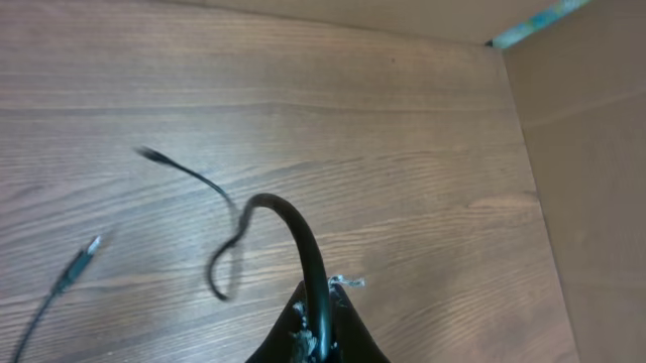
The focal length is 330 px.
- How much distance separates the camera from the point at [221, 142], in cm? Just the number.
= 48
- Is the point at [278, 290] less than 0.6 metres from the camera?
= yes
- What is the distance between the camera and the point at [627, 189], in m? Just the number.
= 0.66
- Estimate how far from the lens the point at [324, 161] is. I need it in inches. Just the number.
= 22
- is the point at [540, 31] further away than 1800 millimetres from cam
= no
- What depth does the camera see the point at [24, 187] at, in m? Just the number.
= 0.37
